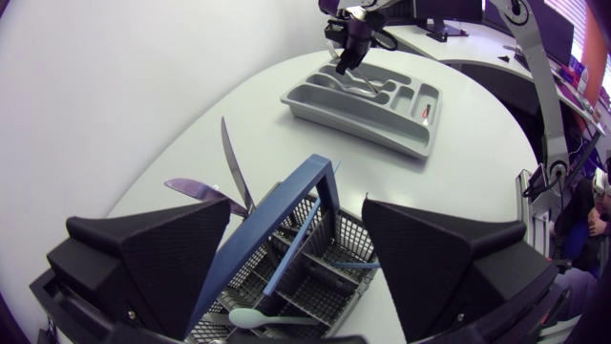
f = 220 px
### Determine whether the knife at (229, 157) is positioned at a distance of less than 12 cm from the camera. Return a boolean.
false

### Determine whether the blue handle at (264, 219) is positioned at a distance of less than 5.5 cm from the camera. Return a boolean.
false

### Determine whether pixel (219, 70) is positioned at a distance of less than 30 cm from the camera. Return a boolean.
false

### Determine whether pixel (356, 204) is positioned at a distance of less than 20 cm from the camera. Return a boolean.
false

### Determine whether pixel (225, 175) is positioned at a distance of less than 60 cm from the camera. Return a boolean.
true

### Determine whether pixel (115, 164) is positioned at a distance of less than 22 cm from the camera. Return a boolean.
false

